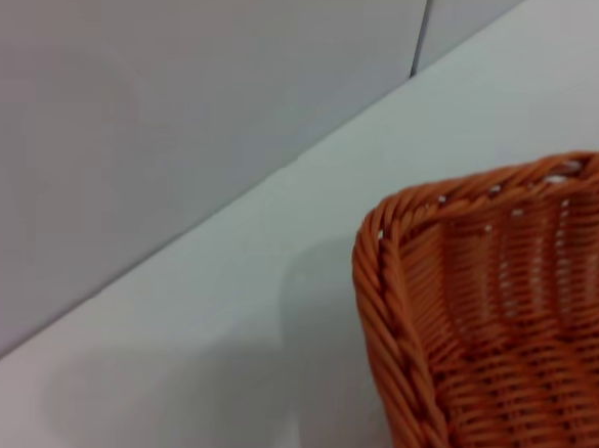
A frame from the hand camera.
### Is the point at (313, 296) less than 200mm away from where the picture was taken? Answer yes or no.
No.

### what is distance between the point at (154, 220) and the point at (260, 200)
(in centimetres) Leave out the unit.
6.6

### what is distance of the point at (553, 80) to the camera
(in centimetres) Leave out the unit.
43.6

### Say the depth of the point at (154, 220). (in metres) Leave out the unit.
0.343

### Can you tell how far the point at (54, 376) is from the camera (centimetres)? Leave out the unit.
32.2

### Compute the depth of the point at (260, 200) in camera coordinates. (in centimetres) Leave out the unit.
37.6

